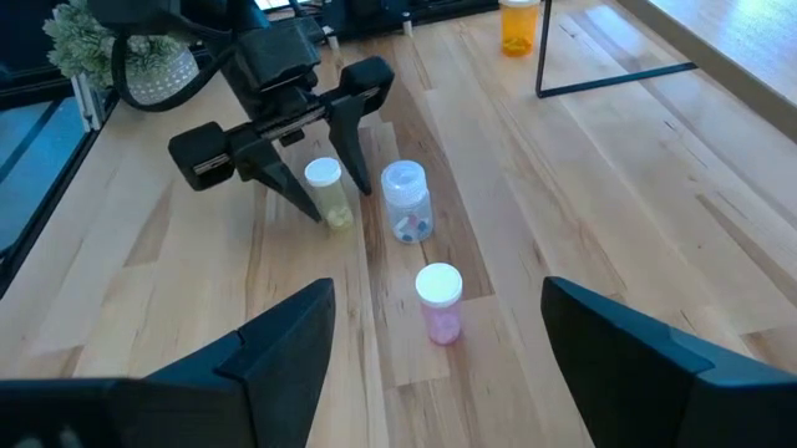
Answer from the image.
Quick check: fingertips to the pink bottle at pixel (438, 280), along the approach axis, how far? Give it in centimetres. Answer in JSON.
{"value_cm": 10.8}
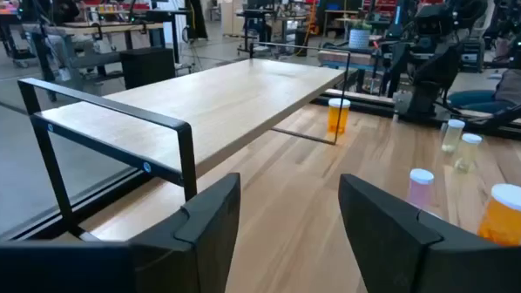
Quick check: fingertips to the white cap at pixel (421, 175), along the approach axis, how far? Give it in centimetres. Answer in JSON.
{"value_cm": 21.5}
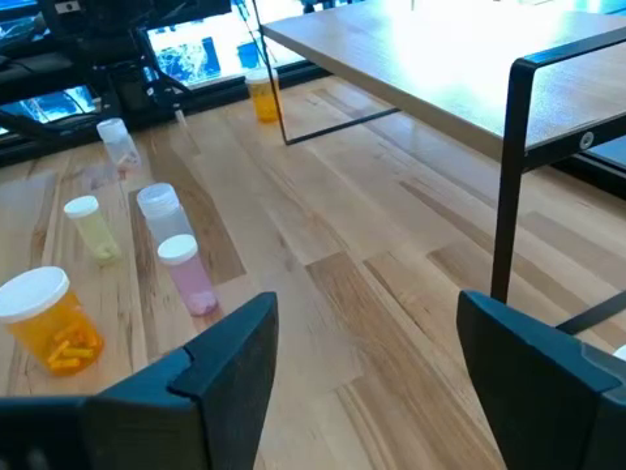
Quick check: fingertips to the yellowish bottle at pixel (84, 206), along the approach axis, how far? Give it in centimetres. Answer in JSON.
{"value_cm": 25.4}
